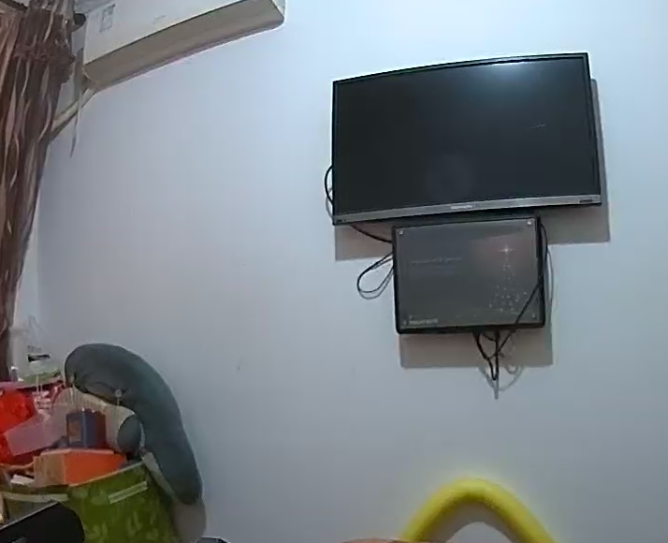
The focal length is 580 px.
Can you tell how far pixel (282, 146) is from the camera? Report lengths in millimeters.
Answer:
1783 millimeters, roughly.
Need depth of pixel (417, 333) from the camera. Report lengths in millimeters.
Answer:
1497 millimeters, roughly.
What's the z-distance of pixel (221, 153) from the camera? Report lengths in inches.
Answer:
The camera is 73.6 inches from pixel (221, 153).
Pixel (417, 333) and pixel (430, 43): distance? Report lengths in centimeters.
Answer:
The distance is about 86.7 centimeters.
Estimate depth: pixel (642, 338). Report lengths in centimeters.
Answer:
133.4 centimeters, roughly.
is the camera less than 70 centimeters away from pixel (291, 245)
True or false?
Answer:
False
